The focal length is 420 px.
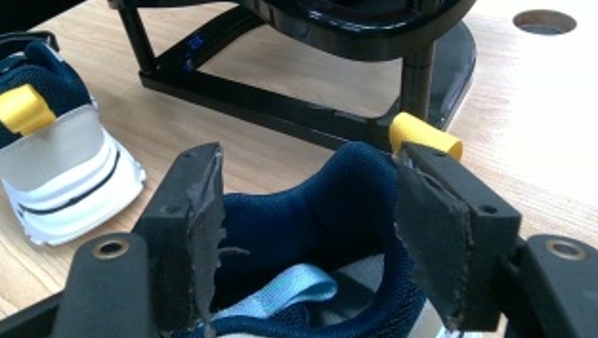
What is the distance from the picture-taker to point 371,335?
0.126 meters

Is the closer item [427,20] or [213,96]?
[427,20]

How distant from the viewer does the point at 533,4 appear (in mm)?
403

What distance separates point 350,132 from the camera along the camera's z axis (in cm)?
28.6

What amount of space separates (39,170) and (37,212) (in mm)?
29

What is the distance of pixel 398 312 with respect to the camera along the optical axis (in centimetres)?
12.8

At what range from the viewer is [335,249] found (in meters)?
0.177

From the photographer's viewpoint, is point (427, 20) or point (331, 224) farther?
point (427, 20)

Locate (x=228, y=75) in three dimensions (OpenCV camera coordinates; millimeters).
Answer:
(-65, -87, 377)

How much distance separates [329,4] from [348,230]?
12.3cm

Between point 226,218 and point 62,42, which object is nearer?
point 226,218

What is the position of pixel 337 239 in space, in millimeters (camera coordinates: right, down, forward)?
(15, 29, 172)

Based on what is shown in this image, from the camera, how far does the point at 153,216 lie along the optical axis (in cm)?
7.0

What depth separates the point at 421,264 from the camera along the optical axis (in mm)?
91

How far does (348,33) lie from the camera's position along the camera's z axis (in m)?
0.209

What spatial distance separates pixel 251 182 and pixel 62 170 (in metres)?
0.117

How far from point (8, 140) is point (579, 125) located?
355 mm

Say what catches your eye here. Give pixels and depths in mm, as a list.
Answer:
- black shoe rack (300, 12): 221 mm
